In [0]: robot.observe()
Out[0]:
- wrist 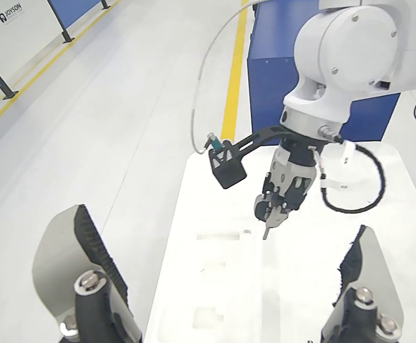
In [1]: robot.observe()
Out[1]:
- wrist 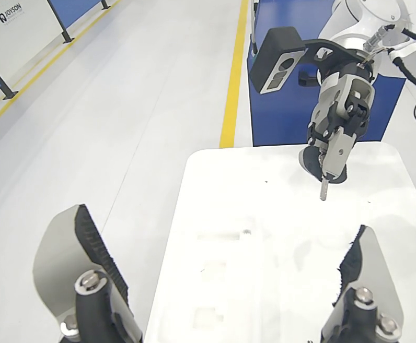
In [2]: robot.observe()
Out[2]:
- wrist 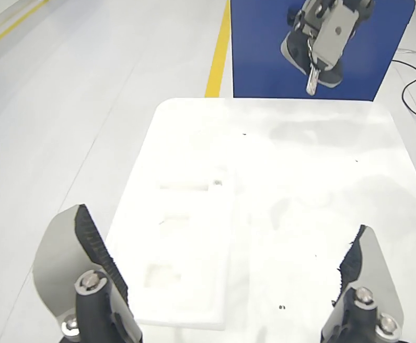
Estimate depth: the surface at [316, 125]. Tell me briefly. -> 0.60 metres from the camera.
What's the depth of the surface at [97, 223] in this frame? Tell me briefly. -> About 1.20 metres from the camera.
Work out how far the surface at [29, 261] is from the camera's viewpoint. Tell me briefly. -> About 1.10 metres from the camera.
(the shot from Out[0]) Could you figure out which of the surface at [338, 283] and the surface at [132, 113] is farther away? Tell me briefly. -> That would be the surface at [132, 113].
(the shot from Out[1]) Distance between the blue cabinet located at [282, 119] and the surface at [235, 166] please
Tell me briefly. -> About 0.21 metres, straight-line.
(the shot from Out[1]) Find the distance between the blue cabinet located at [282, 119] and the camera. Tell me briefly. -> It's about 0.77 metres away.
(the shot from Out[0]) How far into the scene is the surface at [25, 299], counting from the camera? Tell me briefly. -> That's 1.20 metres.
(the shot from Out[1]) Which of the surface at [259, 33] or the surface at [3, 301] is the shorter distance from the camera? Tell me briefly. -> the surface at [259, 33]
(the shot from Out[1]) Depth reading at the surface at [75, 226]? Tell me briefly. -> 0.10 metres or so.
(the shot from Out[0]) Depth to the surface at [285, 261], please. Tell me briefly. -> About 0.50 metres from the camera.
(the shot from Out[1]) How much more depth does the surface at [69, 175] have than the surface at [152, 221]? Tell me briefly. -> Looks like 0.43 metres.
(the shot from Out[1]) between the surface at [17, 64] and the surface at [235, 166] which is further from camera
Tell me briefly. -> The surface at [17, 64] is further away.
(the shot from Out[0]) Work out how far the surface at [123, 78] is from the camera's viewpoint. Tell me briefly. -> 2.77 metres or so.
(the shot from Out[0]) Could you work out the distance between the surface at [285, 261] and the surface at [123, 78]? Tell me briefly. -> Around 2.74 metres, point to point.
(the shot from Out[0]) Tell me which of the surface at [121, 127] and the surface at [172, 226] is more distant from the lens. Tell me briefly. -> That would be the surface at [121, 127].
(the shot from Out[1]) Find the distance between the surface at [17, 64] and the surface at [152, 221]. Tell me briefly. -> Around 3.07 metres.
